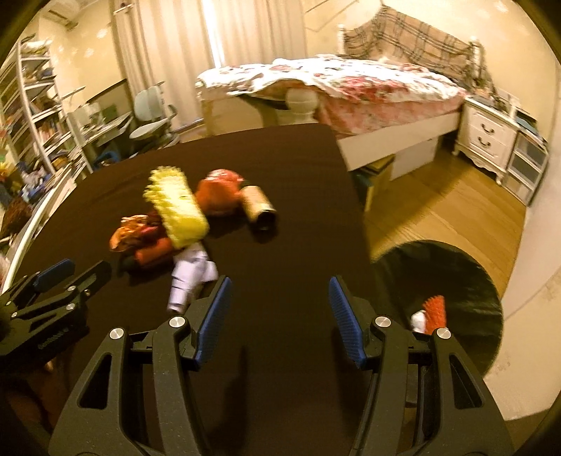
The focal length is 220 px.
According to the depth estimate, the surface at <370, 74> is 71.6 cm from the camera.
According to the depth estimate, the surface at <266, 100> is 66.5 cm from the camera.
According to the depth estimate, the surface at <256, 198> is 20.8 cm from the camera.
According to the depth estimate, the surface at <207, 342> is 7.2 cm from the camera.
